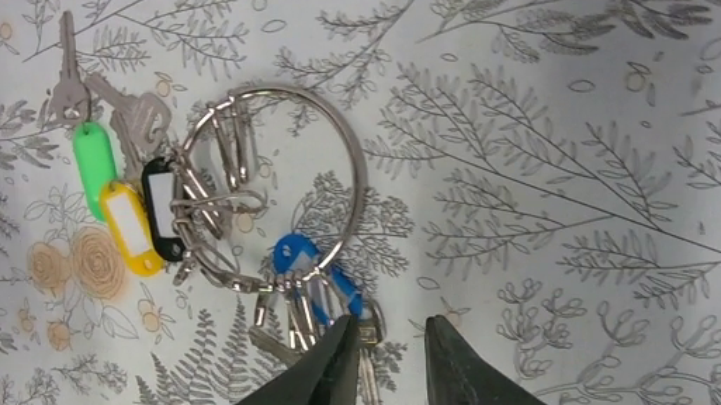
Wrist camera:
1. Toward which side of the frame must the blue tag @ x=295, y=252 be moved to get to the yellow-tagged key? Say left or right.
left
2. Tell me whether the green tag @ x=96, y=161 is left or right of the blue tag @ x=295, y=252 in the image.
left
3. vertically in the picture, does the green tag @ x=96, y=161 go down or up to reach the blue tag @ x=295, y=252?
down
